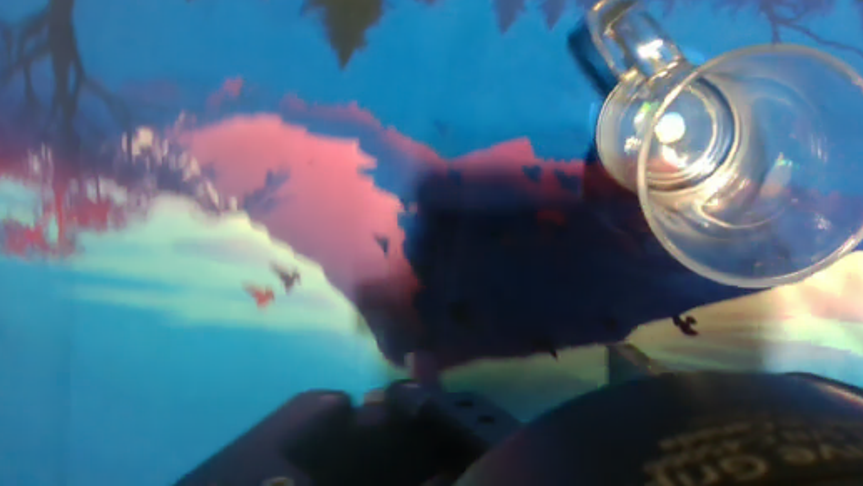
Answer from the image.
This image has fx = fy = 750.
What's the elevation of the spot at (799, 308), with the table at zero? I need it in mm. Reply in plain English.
It's 0 mm up.
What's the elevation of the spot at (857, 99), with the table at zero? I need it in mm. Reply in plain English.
Its height is 123 mm.
